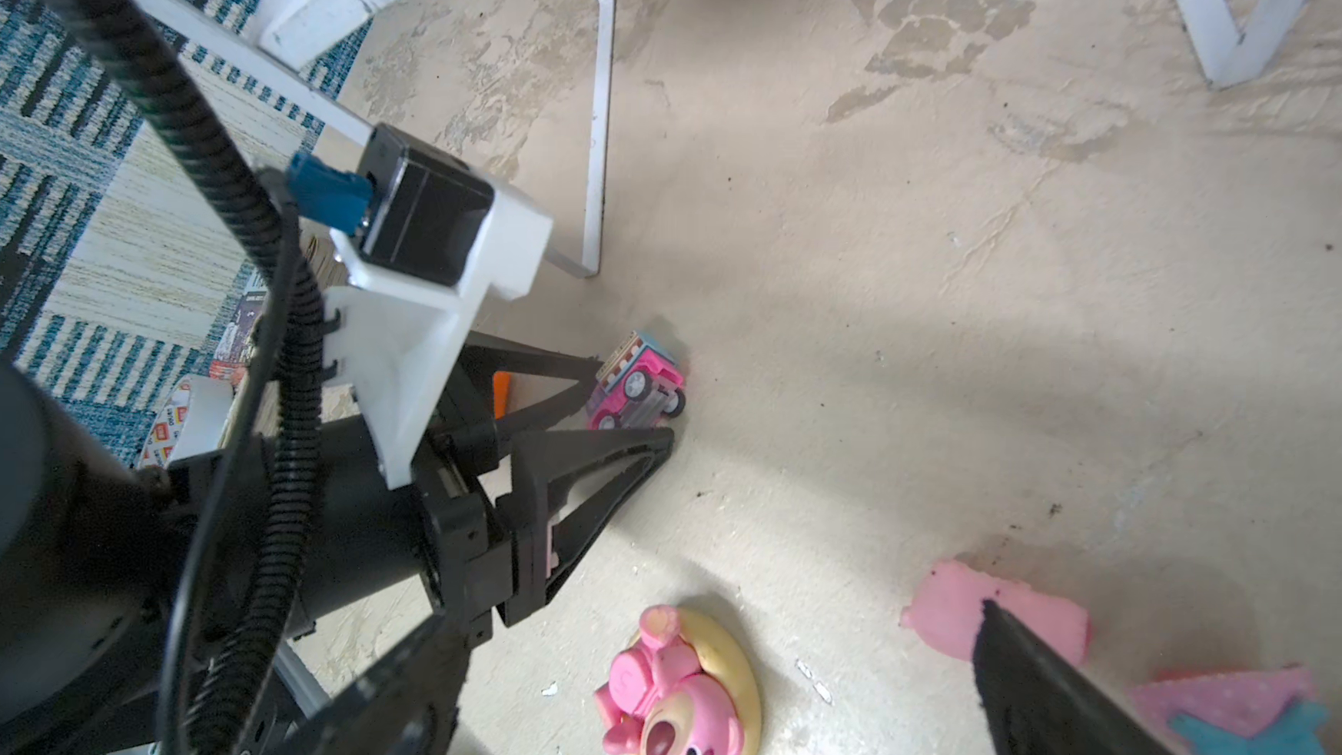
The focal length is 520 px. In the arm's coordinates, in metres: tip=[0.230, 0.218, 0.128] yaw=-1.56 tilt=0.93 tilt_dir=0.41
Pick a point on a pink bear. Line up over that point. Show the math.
Pink bear: at (679, 717)
Where the gripper would land: (862, 602)
Error right in the picture ≈ -0.055 m
Error up in the picture ≈ -0.031 m
Picture right, in the arm's axes = (cos(yaw), sin(yaw)) = (cos(-1.56), sin(-1.56)) = (0.011, -1.000)
Picture up, in the arm's axes = (-sin(yaw), cos(yaw)) = (1.000, 0.011)
Move = error right · picture right + error up · picture up = -0.055 · (0.011, -1.000) + (-0.031) · (1.000, 0.011) = (-0.032, 0.055) m
New position = tip + move = (0.230, 0.218) + (-0.032, 0.055) = (0.198, 0.273) m
Distance to move = √((-0.032)² + 0.055²) = 0.064 m
Lined up already (within 0.02 m)? 0.064 ≥ 0.02, so no
